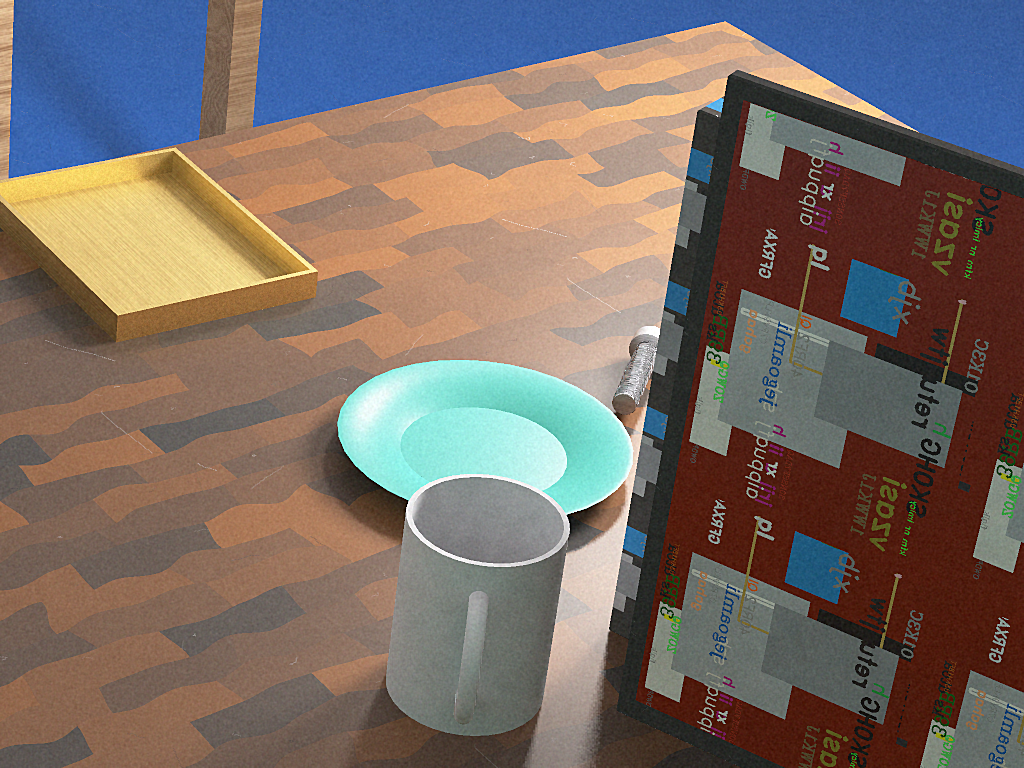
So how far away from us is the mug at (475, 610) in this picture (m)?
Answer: 1.36
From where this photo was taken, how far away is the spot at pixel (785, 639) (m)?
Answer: 1.26
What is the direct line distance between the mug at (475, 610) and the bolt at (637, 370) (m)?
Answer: 0.40
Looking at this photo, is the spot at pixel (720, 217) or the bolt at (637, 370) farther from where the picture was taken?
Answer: bolt at (637, 370)
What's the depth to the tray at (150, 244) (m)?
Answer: 1.83
